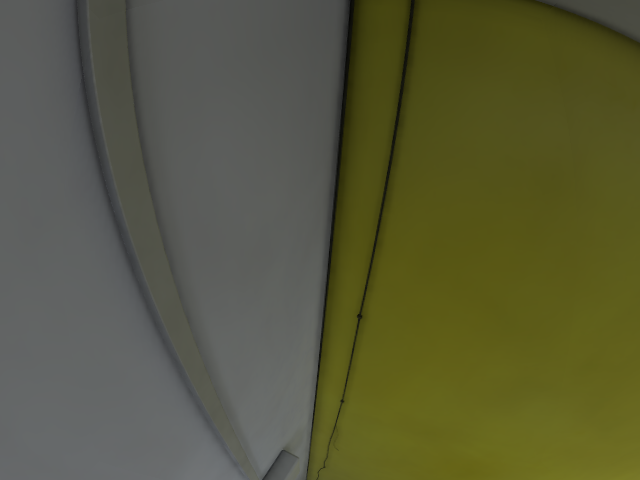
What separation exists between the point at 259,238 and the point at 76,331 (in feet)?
0.73

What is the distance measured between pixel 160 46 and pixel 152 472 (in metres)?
0.42

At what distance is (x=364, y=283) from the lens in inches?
23.86

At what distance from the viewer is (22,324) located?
129 millimetres

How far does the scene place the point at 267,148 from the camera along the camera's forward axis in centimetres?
31.6

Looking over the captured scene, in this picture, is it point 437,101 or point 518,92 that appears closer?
point 518,92

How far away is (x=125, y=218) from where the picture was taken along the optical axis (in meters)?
0.17

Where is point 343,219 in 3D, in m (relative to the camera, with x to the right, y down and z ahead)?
(0.040, -0.035, 0.551)

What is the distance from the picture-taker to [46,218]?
13.4cm

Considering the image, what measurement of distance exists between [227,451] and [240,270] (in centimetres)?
35.1

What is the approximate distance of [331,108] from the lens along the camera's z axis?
417mm

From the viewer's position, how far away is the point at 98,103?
13.2cm

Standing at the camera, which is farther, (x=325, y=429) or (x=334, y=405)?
(x=325, y=429)

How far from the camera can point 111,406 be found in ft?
0.69

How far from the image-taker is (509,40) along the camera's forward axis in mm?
293

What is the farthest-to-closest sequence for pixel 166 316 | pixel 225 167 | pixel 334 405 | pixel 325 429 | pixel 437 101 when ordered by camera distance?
1. pixel 325 429
2. pixel 334 405
3. pixel 437 101
4. pixel 225 167
5. pixel 166 316

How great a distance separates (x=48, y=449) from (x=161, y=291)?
0.535 ft

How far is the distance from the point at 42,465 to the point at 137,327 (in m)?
0.15

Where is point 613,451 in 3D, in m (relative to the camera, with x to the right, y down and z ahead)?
(0.817, 0.589, 0.507)

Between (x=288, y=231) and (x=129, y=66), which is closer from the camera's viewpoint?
(x=129, y=66)

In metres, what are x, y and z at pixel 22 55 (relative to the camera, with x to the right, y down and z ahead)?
(-0.139, -0.086, 0.090)

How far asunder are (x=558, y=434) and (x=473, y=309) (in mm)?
507

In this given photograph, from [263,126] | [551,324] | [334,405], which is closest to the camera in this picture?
[263,126]
